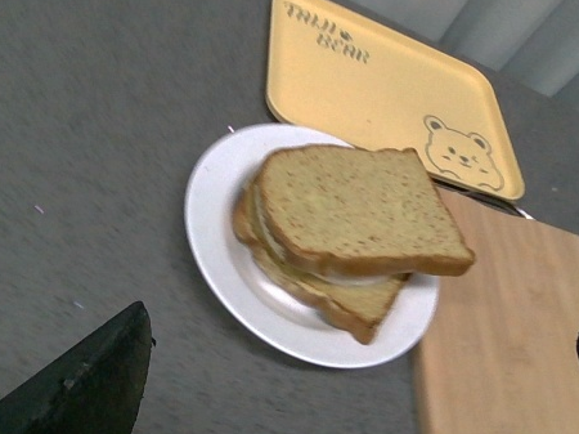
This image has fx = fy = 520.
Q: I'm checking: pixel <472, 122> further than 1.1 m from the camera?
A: no
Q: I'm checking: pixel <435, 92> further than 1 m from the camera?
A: no
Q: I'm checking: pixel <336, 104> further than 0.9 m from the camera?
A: no
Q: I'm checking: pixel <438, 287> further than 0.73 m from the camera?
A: no
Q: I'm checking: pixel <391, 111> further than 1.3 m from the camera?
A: no
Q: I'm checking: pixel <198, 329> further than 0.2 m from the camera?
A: yes
